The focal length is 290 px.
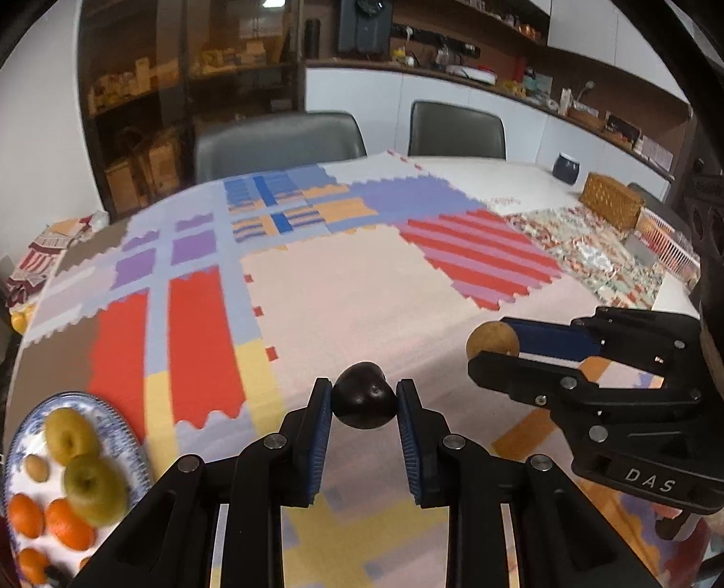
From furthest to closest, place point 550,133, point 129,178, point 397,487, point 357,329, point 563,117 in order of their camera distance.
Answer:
1. point 550,133
2. point 563,117
3. point 129,178
4. point 357,329
5. point 397,487

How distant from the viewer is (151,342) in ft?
0.687

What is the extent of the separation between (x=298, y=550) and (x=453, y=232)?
0.373 meters

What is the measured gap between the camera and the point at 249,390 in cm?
18.9

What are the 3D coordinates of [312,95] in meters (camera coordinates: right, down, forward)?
(-0.170, -0.692, 0.837)

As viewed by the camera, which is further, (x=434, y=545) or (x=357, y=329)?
(x=357, y=329)

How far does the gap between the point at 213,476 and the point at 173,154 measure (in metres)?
1.240

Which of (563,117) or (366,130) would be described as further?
(563,117)

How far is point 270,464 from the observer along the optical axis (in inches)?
2.62

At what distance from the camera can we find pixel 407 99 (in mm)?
984

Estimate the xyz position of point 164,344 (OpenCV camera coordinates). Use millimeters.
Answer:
(-172, 41, 210)

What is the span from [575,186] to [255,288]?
101.0 centimetres

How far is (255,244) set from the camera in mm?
323

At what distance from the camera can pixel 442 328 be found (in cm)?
24.4

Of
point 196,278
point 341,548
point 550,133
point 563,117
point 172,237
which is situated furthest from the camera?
point 550,133

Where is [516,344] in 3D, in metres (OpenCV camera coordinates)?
(0.079, 0.025, 0.134)

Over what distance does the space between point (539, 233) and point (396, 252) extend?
27.0cm

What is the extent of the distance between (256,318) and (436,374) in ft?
0.508

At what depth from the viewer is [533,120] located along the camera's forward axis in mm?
1305

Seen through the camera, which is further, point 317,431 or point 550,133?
point 550,133

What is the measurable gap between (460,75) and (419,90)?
0.279 m

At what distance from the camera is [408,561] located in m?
0.111

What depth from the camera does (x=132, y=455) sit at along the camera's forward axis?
0.126 metres
